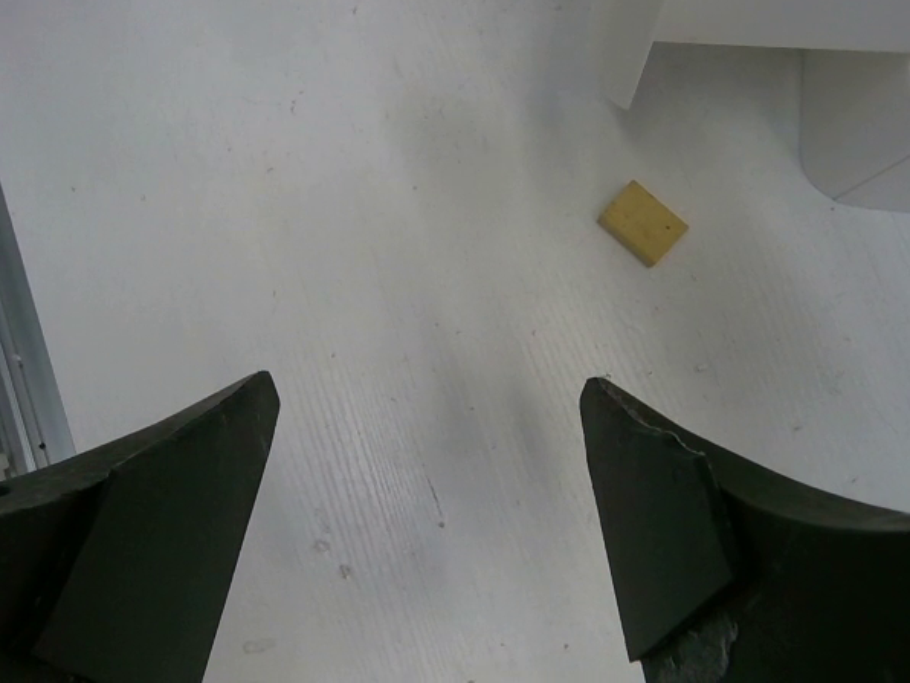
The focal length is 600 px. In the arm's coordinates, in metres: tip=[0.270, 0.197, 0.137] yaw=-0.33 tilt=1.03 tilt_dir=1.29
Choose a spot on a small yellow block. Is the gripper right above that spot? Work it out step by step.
Small yellow block: pixel (637, 217)
Spot straight below the gripper: (458, 401)
Offset right in the image ≈ 0.078 m
Offset up in the image ≈ 0.078 m
Image right, in the arm's axes = (cos(yaw), sin(yaw)) = (cos(-0.33), sin(-0.33)) = (0.946, -0.324)
Image up, in the arm's axes = (-sin(yaw), cos(yaw)) = (0.324, 0.946)
Move = offset right * image right + offset up * image up = 0.078 * (0.946, -0.324) + 0.078 * (0.324, 0.946) = (0.099, 0.049) m
Goal = tip + move = (0.270, 0.197) + (0.099, 0.049) = (0.369, 0.246) m
Distance to move = sqrt(0.099^2 + 0.049^2) = 0.110 m
Lined up (within 0.02 m)? 0.110 >= 0.02, so no
